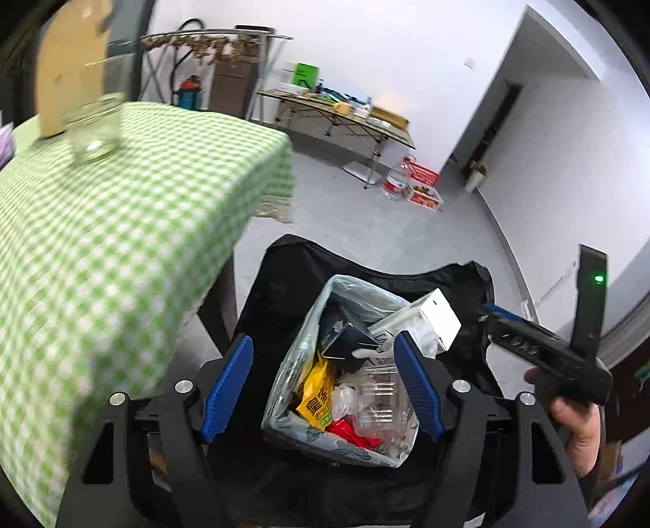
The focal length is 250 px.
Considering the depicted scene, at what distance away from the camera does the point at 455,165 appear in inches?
136.74

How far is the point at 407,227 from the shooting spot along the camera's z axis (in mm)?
1664

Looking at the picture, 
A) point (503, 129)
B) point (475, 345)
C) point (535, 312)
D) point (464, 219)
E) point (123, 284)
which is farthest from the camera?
point (503, 129)

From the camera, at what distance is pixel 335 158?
200.2cm

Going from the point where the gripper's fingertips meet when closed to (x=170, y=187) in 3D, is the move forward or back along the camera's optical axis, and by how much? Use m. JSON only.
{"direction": "forward", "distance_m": 0.020}

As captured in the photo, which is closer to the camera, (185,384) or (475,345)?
(185,384)

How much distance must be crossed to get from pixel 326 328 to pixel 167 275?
276mm

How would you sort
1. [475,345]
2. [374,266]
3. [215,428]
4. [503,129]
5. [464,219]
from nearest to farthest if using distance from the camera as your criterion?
[215,428] < [475,345] < [374,266] < [464,219] < [503,129]

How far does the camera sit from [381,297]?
40.8 cm

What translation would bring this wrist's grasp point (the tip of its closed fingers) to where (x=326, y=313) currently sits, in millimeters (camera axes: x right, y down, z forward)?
(9, 30, 269)

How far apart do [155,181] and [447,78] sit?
88.31 inches

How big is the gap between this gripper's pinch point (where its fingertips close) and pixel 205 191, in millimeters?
130

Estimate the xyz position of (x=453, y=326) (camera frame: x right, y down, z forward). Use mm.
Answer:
(190, 77, 319)

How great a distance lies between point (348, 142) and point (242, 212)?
213.5cm

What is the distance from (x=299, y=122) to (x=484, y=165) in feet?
8.455

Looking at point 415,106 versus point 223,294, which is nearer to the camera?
point 223,294

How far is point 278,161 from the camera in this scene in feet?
0.873

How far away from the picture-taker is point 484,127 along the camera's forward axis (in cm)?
280.0

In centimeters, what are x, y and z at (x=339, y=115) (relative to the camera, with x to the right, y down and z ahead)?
(11.6, -105.2, 143.3)

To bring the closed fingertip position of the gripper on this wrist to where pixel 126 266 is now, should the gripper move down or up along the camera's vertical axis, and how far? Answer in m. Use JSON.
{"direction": "up", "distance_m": 0.039}

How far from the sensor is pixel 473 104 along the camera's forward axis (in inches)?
57.10

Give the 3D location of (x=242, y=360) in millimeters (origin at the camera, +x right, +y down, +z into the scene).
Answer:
(-33, 36, 96)

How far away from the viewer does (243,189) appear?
0.199m

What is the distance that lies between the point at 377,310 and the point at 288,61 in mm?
2165

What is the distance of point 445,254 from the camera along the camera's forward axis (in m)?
1.627

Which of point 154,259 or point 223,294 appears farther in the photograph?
point 223,294

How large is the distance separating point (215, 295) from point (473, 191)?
12.036ft
